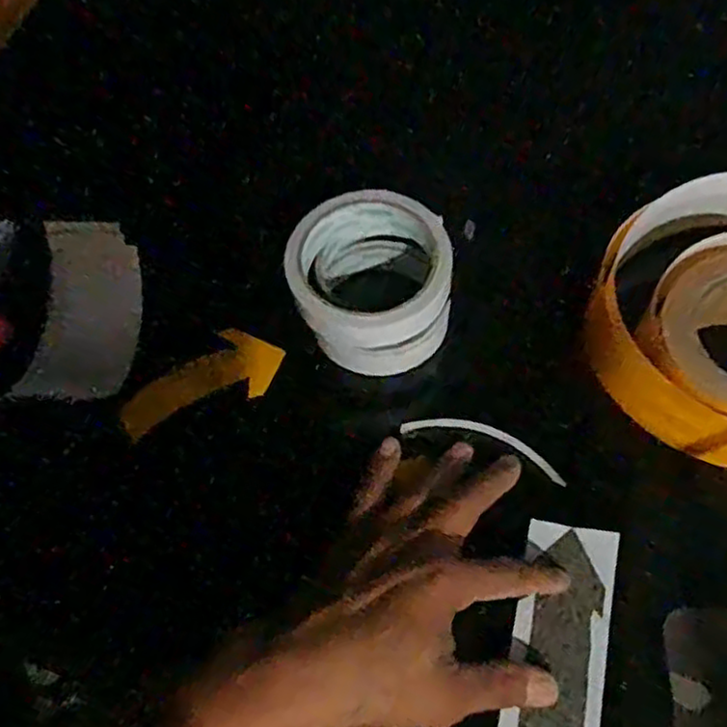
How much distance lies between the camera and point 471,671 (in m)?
0.336

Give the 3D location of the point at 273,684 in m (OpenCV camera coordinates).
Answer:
(-0.040, 0.143, 0.303)

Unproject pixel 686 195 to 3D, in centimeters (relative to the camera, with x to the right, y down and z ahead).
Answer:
(20.5, -10.4, 45.6)

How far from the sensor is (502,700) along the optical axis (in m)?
0.333

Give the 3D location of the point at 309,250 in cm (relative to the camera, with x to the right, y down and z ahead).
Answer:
(-3.2, -6.6, 44.2)

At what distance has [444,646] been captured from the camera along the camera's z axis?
32.4cm

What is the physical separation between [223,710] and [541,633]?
17.1 cm

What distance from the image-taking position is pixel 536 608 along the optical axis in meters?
0.372

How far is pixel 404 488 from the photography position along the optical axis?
0.393 meters

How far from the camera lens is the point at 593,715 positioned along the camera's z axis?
34.2 cm

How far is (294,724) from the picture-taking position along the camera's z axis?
0.298 metres

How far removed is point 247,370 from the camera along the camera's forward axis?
452 mm

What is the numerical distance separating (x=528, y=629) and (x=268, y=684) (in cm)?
14.6

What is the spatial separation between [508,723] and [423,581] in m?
0.093

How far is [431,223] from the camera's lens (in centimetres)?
43.2
